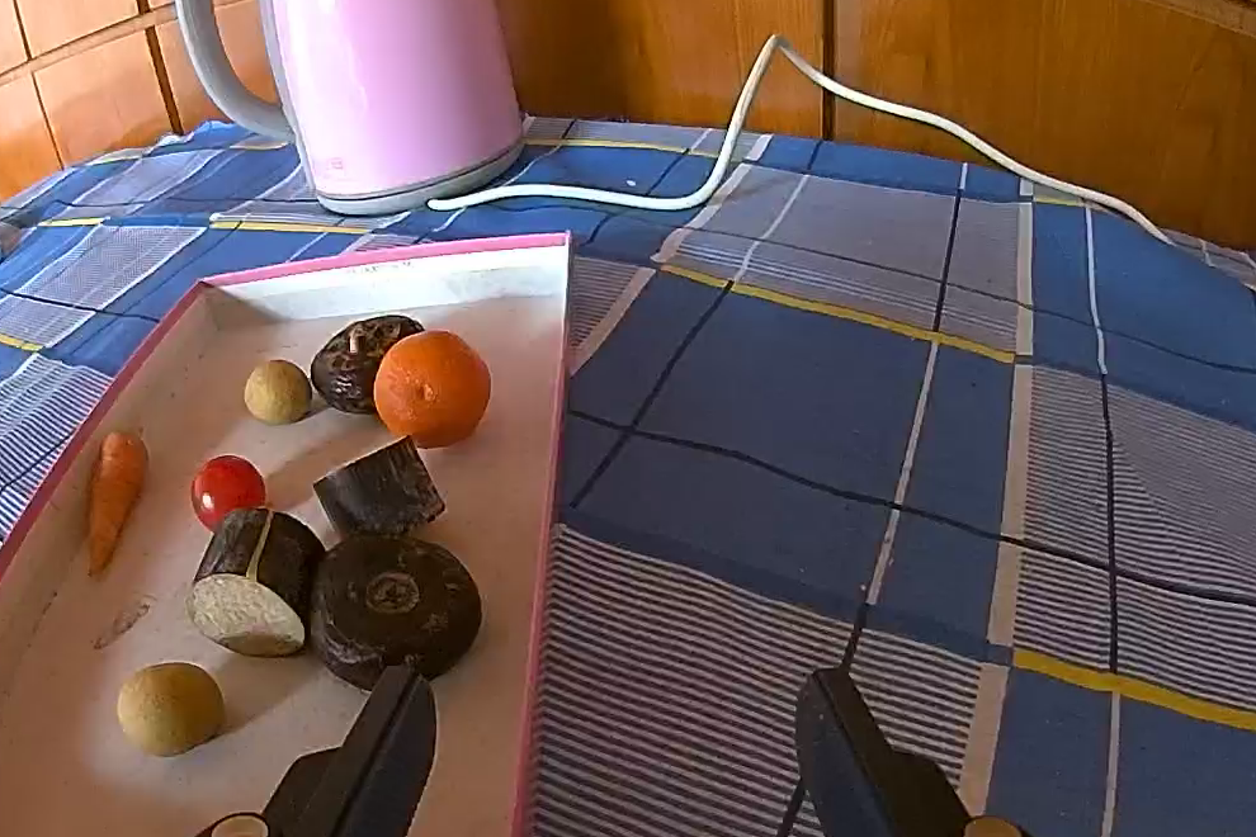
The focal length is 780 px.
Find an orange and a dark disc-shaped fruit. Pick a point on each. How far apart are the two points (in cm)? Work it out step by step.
Orange: pixel (429, 392), depth ≈ 24.4 cm
Dark disc-shaped fruit: pixel (387, 597), depth ≈ 18.8 cm
Offset across the image ≈ 5.7 cm
Depth offset = 24.4 - 18.8 = 5.6 cm
Distance = √(offset across the image² + depth offset²) = √(5.7² + 5.6²) = 8.0 cm
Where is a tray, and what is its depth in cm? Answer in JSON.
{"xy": [13, 759], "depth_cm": 17.4}
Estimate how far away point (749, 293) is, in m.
0.34
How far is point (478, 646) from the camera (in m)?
0.20
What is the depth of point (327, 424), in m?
0.28
